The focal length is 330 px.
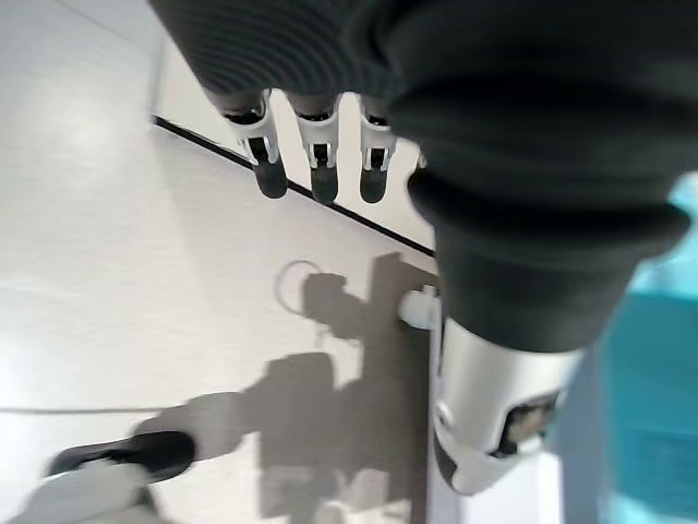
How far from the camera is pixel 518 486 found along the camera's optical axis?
1.758ft

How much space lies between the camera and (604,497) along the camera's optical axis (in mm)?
432

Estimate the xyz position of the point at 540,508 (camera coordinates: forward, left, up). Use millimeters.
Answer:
(494, -283, -320)

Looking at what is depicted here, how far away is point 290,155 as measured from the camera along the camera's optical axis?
2.516 ft

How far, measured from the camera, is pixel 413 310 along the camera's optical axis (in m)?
0.882

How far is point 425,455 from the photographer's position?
793mm

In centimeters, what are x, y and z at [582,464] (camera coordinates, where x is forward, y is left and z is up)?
(46.6, -32.5, -24.2)

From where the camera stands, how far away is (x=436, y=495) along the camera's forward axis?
2.225 ft

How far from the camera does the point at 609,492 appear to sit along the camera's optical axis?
430 millimetres

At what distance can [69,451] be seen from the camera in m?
0.488

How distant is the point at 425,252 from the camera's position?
0.988 meters
